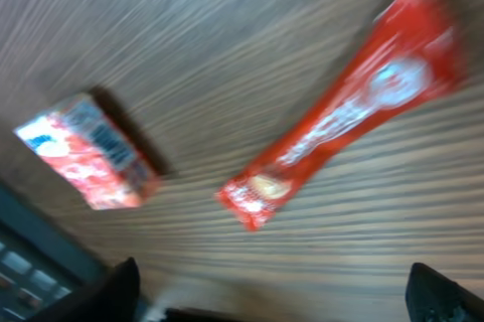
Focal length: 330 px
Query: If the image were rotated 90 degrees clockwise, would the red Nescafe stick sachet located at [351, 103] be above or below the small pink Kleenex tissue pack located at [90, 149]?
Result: below
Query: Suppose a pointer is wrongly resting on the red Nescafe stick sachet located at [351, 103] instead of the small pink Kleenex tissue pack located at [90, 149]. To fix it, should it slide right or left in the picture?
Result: left
